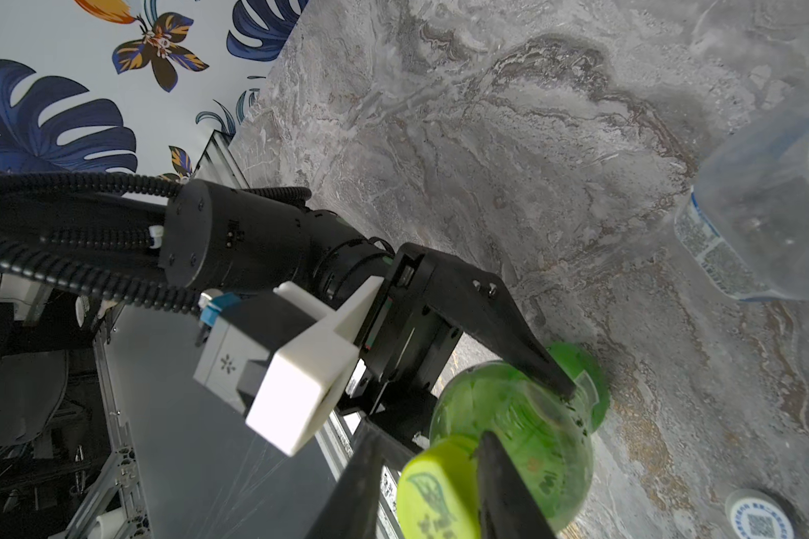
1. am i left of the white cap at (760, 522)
yes
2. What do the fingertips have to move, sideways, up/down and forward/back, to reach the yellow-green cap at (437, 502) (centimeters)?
0.1 to the right; 1.6 down; 0.3 back
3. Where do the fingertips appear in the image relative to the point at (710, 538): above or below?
above
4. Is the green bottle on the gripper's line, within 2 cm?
no
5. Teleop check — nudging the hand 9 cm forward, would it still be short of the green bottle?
no
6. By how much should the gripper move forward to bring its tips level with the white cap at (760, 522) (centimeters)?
6.2
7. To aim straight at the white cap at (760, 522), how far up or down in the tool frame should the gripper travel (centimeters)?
14.5 down
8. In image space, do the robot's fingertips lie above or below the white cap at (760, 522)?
above
